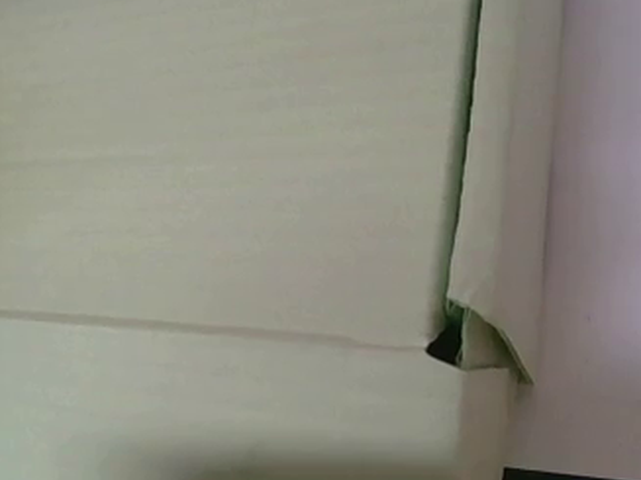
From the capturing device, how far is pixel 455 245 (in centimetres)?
8.7

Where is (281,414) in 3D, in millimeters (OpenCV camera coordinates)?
(-4, 20, 88)

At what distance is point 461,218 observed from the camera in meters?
0.088

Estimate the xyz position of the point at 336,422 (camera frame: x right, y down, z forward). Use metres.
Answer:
(0.002, 0.020, 0.085)

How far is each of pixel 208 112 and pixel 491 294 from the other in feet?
0.155

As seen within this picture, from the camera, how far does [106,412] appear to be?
96 millimetres

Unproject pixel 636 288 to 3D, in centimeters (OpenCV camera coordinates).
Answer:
(4.7, 0.7, 11.6)

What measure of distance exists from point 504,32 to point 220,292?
1.87 inches

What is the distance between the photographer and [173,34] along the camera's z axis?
4.57 inches

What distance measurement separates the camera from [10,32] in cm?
13.1

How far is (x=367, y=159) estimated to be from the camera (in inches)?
3.76

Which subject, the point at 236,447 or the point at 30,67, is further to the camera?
the point at 30,67

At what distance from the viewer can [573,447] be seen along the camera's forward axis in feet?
0.365

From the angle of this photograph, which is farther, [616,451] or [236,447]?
[616,451]

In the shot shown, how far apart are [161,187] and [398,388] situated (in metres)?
0.044

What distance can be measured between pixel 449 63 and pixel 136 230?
0.046 meters

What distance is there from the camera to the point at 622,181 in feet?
0.403

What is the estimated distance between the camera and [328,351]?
0.088 m

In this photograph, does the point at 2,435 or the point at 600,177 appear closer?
the point at 2,435

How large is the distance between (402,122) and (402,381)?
3.2cm
